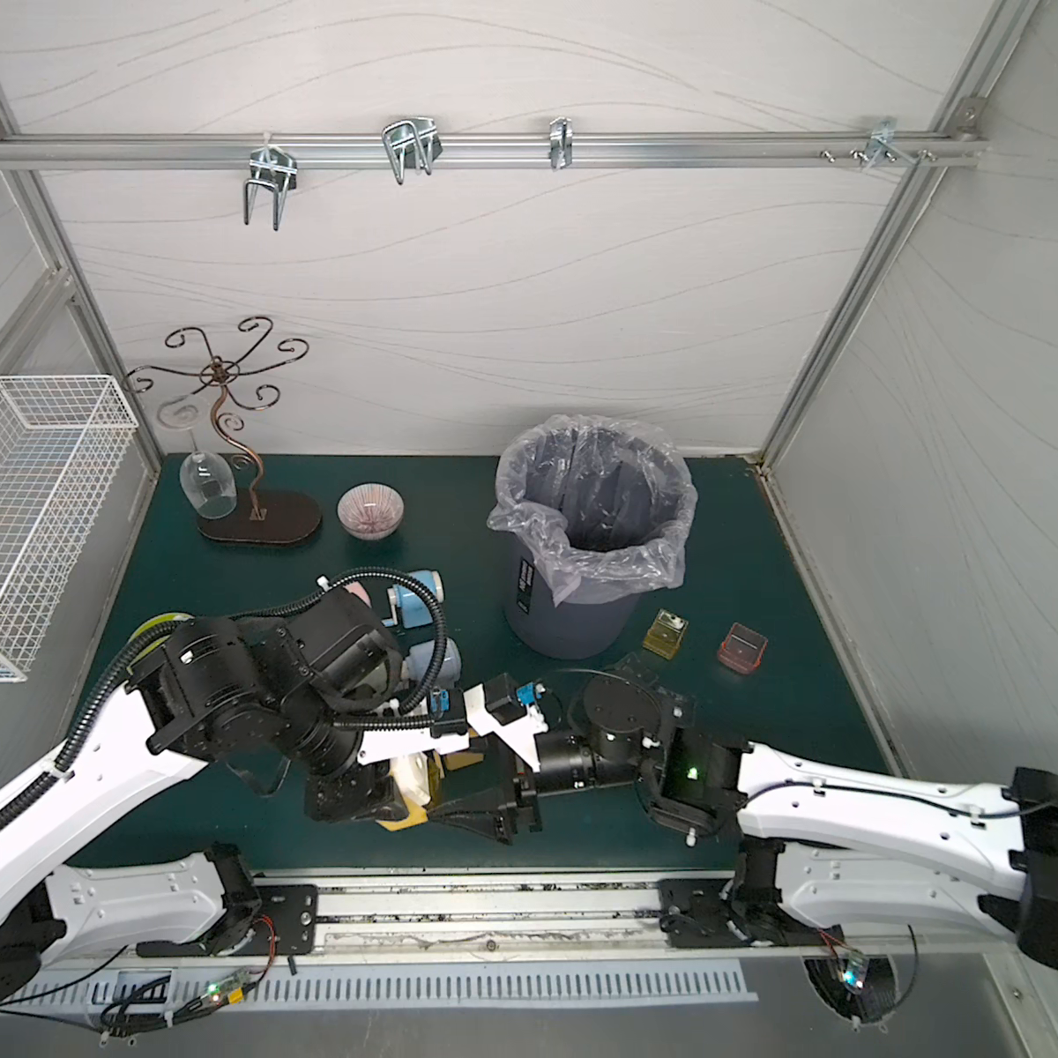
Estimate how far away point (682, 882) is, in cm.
77.1
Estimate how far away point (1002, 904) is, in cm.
45.3
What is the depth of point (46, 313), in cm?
88.0
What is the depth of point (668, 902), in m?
0.757
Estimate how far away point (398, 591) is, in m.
0.960
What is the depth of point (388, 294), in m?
1.000
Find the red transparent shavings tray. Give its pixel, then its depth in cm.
(742, 650), 97.5 cm
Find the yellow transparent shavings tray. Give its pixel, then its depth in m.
(666, 633), 0.995 m
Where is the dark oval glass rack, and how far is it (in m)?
(290, 518), 1.133 m
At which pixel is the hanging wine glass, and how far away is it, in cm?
(207, 483), 91.4 cm
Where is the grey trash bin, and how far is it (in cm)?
(539, 629), 98.0 cm
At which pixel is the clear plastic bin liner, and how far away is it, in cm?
(597, 504), 97.3 cm
